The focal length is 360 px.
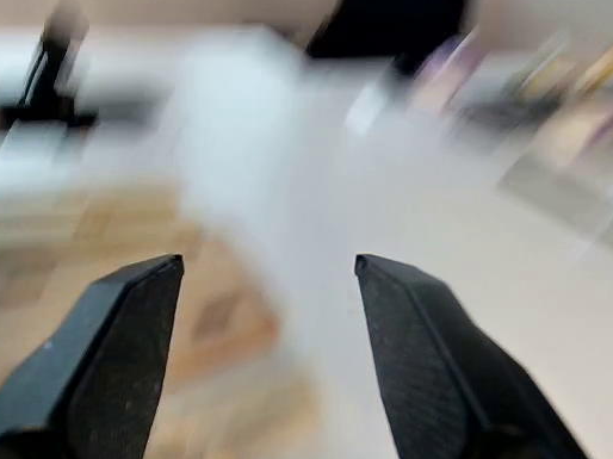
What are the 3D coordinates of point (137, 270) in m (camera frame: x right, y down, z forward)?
(-0.039, 0.009, 0.081)

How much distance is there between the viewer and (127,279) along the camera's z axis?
0.073 metres

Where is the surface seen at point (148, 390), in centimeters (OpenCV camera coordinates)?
(-3.4, 3.5, 7.6)

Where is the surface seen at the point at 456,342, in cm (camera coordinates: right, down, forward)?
(2.5, 1.9, 6.2)

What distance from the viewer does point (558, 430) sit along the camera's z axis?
0.168 ft

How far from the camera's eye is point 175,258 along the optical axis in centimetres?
9.7

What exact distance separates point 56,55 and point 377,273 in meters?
0.372

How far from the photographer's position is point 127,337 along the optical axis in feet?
0.217

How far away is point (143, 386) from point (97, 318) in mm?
21

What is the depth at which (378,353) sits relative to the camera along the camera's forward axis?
90 mm

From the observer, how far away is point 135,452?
68mm

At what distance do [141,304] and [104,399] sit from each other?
0.81 inches

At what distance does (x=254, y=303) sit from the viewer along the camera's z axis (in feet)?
1.017

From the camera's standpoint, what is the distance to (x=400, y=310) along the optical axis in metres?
0.076

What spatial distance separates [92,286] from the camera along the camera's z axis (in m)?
0.070

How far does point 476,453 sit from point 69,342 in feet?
0.215
